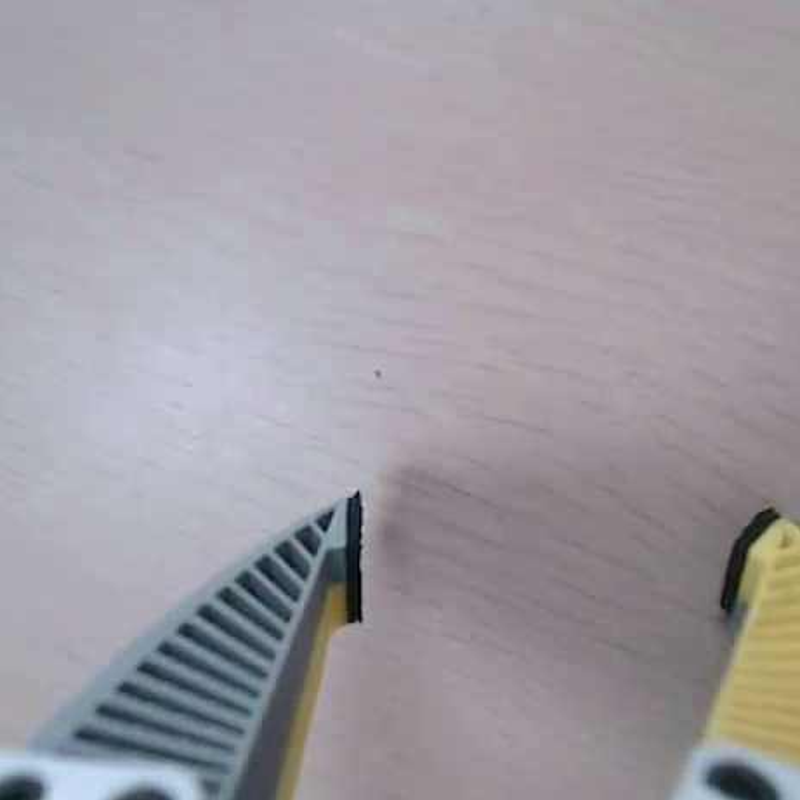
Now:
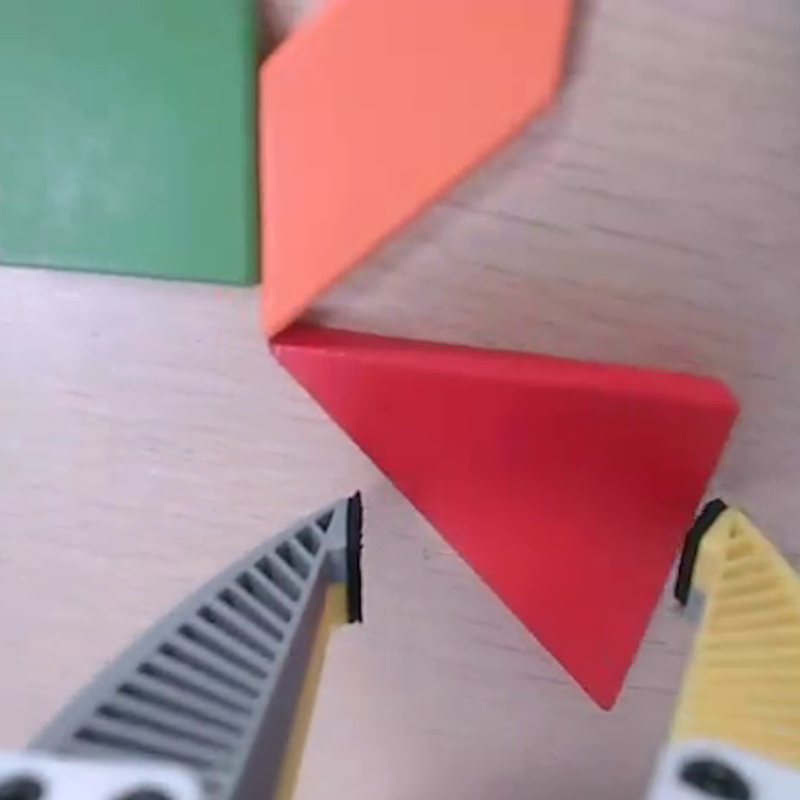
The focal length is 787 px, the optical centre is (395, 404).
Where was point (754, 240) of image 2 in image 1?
out of view
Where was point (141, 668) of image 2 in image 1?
on the gripper
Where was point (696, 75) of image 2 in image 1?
out of view
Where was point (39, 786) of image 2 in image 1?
on the gripper
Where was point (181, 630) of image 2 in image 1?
on the gripper
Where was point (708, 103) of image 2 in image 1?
out of view
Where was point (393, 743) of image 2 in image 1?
out of view
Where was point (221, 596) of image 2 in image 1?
on the gripper
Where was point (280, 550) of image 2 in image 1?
on the gripper
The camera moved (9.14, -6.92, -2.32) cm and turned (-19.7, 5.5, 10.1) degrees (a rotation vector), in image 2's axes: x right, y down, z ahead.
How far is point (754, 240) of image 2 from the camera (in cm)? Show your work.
Match in image 1: out of view, so can't triangulate
Estimated depth ≈ 10.9 cm
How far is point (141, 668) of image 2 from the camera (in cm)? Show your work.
Match in image 1: it moves with the camera, so can't triangulate
Estimated depth ≈ 8.8 cm
